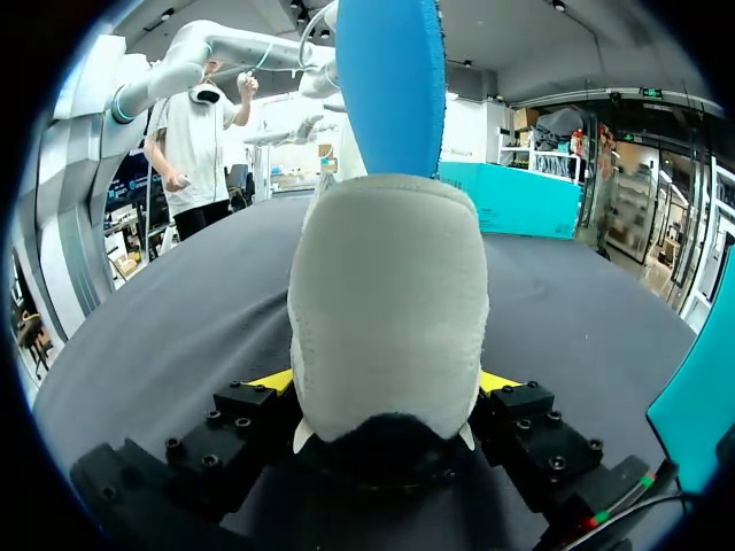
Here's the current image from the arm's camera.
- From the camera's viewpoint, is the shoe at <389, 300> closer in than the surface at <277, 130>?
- Yep.
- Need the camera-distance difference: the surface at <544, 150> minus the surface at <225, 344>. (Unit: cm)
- 253.8 centimetres.
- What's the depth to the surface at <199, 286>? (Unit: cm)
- 23.8 centimetres.
